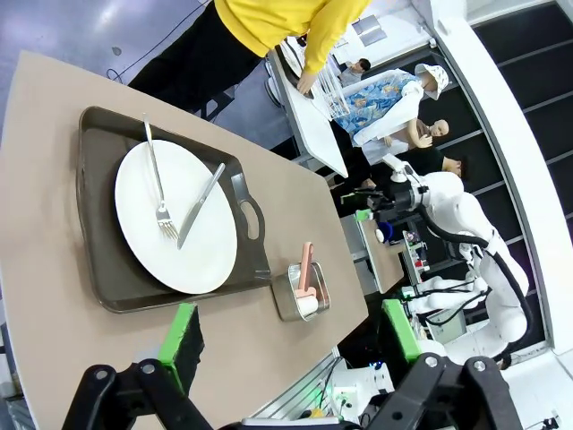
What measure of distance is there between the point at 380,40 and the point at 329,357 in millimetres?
4156

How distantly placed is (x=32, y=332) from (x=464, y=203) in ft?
2.725

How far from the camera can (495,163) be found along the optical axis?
3823 mm

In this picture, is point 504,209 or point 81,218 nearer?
point 81,218

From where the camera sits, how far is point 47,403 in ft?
0.742

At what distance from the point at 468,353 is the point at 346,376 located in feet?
1.519

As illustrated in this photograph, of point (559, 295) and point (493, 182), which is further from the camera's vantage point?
point (493, 182)

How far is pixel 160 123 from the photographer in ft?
1.788

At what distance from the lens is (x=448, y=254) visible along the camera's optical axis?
4.546 m

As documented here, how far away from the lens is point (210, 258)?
52.2cm

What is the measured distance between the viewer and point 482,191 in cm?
394.7

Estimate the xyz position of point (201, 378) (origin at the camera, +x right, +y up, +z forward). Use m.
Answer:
(-0.123, -0.232, 0.428)

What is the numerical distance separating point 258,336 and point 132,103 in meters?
0.479

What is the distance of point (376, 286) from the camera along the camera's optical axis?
2091 millimetres

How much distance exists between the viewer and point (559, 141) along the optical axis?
3126 mm

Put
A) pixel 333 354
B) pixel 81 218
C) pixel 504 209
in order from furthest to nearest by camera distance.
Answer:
pixel 504 209, pixel 333 354, pixel 81 218

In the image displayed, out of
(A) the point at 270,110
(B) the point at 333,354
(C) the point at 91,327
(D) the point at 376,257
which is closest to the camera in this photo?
(C) the point at 91,327

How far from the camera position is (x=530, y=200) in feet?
11.064

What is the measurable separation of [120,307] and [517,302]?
33.13 inches

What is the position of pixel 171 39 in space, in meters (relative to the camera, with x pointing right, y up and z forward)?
(-0.889, 1.399, 2.156)

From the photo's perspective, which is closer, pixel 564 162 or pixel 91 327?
pixel 91 327

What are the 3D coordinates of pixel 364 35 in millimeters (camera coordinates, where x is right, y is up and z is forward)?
(993, 2316, 3554)

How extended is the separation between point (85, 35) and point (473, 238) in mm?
2053
